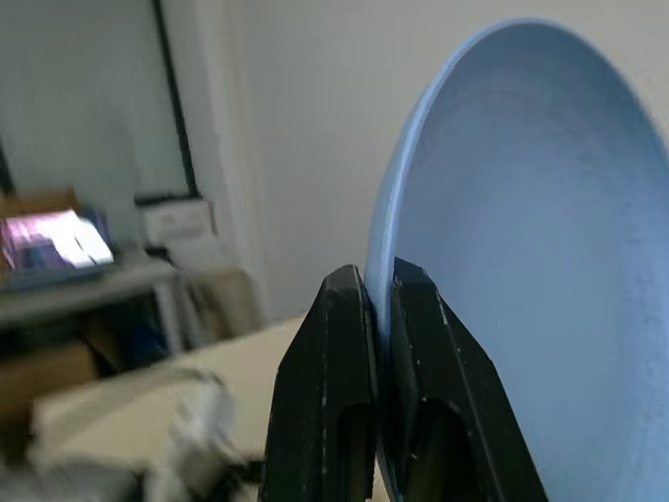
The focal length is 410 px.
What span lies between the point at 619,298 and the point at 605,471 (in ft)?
0.223

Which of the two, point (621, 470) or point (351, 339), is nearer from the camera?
point (351, 339)

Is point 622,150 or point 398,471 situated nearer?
point 398,471

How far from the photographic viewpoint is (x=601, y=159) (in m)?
0.169

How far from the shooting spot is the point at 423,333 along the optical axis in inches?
2.68

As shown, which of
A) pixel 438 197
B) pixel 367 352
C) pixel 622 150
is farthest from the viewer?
pixel 622 150

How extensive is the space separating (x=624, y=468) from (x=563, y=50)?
149mm

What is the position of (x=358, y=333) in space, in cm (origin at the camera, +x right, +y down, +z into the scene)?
(0.5, 1.4, 6.7)

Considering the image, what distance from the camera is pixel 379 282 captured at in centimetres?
7.7

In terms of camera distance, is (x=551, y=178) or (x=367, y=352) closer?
(x=367, y=352)

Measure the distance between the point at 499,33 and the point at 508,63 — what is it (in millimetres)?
15

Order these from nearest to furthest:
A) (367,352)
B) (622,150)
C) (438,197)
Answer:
(367,352) → (438,197) → (622,150)

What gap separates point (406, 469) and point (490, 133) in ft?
0.353

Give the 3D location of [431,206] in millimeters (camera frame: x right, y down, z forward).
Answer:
(29, -12, 120)

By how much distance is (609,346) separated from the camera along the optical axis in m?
0.166

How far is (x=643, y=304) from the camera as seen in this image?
176mm

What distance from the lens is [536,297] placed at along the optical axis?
14.5 centimetres

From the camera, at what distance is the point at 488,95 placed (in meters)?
0.129

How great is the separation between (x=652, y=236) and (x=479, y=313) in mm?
111

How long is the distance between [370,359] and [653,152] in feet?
0.591

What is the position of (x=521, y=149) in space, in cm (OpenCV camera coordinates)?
(6.7, -3.5, 14.5)

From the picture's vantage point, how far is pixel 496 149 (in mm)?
137

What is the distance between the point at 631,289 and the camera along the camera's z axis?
0.574 ft
